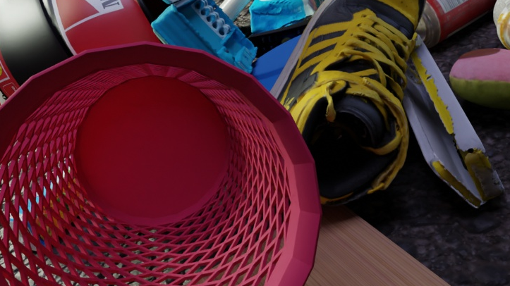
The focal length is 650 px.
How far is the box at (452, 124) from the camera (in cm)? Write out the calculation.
Endpoints: (416, 38), (502, 192)
True size ≈ 14.8 cm
Apparent size = √((502 - 416)² + (192 - 38)²) = 176 px
Depth = focal length · true size / apparent size = 650 · 14.8 / 176 = 54.7 cm
